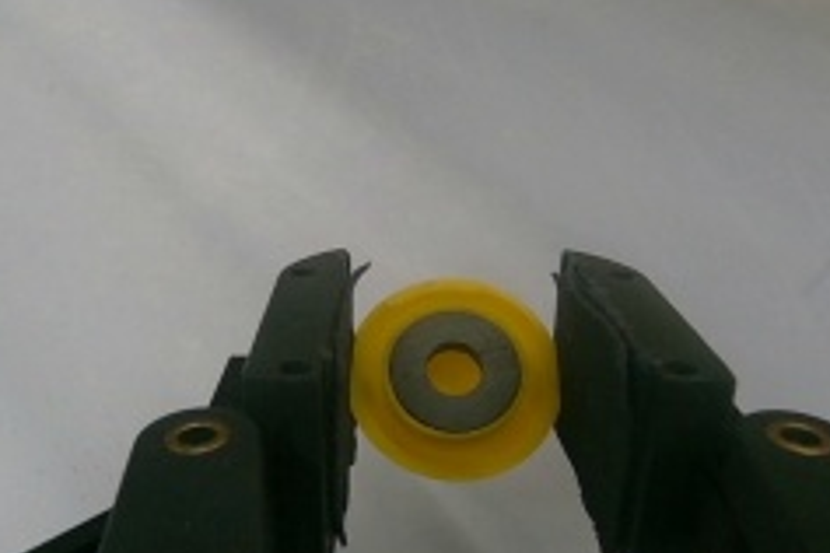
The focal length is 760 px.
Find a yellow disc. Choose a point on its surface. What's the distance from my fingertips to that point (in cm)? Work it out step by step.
Where the fingertips would meet: pixel (454, 341), depth ~ 11.2 cm
Yellow disc: pixel (460, 376), depth ~ 9.1 cm
Forward = object depth - fingertip depth = 9.1 - 11.2 = -2.1 cm
Right of the fingertips ~ -0.1 cm
Down from the fingertips ~ 0.3 cm
Straight-line distance = sqrt(forward**2 + right**2 + down**2) = sqrt((-2.1)**2 + (-0.1)**2 + 0.3**2) = 2.1 cm
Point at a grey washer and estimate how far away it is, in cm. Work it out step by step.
Location: (450, 330)
Edge pixels: (411, 327), (500, 416)
Apparent span = sqrt((500 - 411)**2 + (416 - 327)**2) = 126 px
True span ~ 1.5 cm
Depth = focal length * true span / apparent span = 760 * 1.5 / 126 = 9.0 cm
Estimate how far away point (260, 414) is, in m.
0.07
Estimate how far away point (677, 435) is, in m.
0.07
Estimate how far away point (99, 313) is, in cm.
16.0
